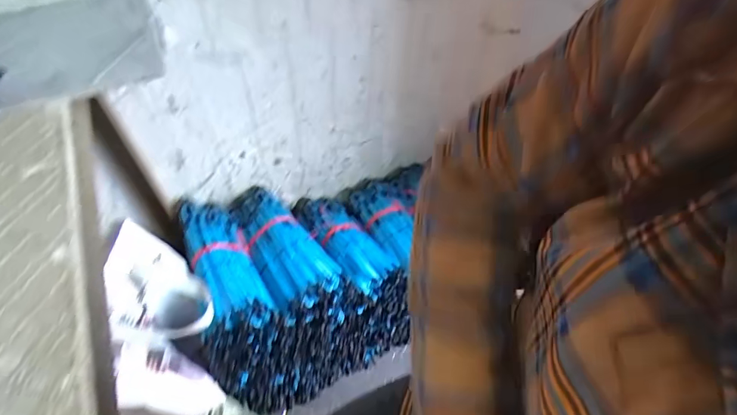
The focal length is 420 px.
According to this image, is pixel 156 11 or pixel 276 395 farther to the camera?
pixel 276 395

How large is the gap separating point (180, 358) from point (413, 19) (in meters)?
0.723

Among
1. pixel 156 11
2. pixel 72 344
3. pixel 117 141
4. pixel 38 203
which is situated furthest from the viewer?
pixel 117 141

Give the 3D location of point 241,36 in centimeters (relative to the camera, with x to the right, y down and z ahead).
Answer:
(-19.4, -26.3, 65.1)

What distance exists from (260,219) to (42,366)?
551mm

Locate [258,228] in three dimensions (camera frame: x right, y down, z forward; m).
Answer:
(-0.209, 0.040, 0.805)

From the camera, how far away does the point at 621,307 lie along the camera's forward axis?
170 millimetres

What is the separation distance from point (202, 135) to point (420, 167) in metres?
0.512

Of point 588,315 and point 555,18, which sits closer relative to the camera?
point 588,315

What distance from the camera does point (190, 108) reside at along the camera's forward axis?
70.8cm

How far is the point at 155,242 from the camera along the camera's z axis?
2.163 feet

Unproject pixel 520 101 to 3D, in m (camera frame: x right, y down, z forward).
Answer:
(0.093, -0.065, 0.261)

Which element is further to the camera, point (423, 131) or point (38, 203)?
point (423, 131)

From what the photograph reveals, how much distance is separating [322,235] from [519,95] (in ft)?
2.186

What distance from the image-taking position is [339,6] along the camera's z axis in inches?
27.58

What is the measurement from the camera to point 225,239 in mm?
760

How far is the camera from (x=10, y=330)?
0.274 metres

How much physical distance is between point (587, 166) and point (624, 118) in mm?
39

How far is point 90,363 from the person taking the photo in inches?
10.48

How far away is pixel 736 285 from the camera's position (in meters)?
0.138

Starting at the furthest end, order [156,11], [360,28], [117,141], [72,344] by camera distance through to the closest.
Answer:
1. [360,28]
2. [117,141]
3. [156,11]
4. [72,344]

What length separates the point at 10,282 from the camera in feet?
0.966

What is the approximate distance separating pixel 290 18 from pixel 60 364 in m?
0.565
